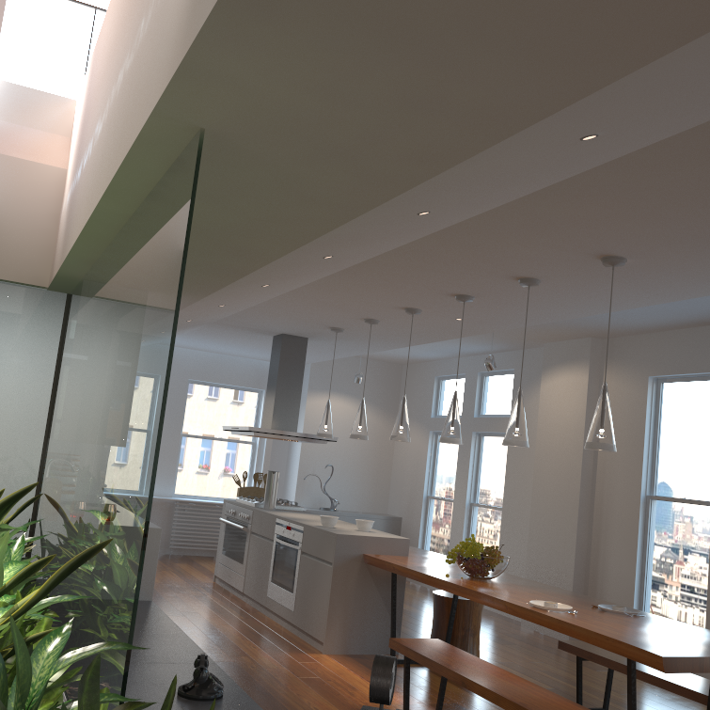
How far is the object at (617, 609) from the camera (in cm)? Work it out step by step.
Opposite edges: (596, 605), (643, 614)
Actual size ≈ 25.3 cm
Size in the image = √((643 − 596)² + (614 − 605)²) = 48 px
Focal length ≈ 830 px
Depth = focal length × actual size ÷ size in the image = 830 × 25.3 ÷ 48 = 437.5 cm
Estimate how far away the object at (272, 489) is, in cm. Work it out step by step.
Opposite edges: (274, 470), (269, 509)
Actual size ≈ 36.7 cm
Size in the image = √((274 − 269)² + (509 − 470)²) = 39 px
Depth = focal length × actual size ÷ size in the image = 830 × 36.7 ÷ 39 = 781.1 cm
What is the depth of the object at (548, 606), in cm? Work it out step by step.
Opposite edges: (528, 602), (573, 609)
Actual size ≈ 23.8 cm
Size in the image = √((573 − 528)² + (609 − 602)²) = 46 px
Depth = focal length × actual size ÷ size in the image = 830 × 23.8 ÷ 46 = 429.4 cm
